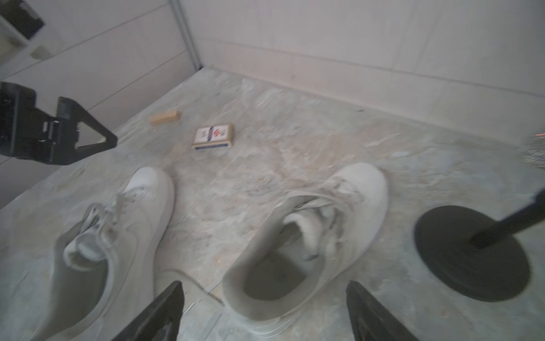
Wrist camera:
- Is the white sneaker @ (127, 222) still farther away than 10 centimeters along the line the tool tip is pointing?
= Yes.
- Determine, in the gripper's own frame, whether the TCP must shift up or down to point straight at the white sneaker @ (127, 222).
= down
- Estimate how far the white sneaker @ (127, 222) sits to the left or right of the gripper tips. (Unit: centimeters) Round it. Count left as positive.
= +21
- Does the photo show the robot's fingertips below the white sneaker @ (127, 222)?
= Yes.
